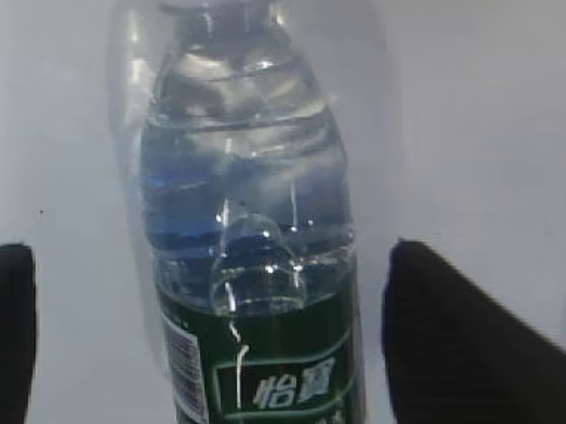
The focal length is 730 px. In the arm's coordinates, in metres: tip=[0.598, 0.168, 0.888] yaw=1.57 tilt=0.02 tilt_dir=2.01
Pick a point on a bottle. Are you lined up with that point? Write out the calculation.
Bottle: pixel (245, 187)
Spot straight below the gripper: (204, 124)
Error right in the image ~ 0.010 m
Error up in the image ~ -0.015 m
Image right, in the arm's axes = (cos(yaw), sin(yaw)) = (cos(1.57), sin(1.57)) = (0.001, 1.000)
Image up, in the arm's axes = (-sin(yaw), cos(yaw)) = (-1.000, 0.001)
Move = error right * image right + error up * image up = 0.010 * (0.001, 1.000) + (-0.015) * (-1.000, 0.001) = (0.015, 0.010) m
Goal = tip + move = (0.598, 0.168) + (0.015, 0.010) = (0.613, 0.178) m
Length of the move = sqrt(0.015**2 + 0.010**2) = 0.018 m
Lined up (within 0.02 m)? 0.018 < 0.02, so yes
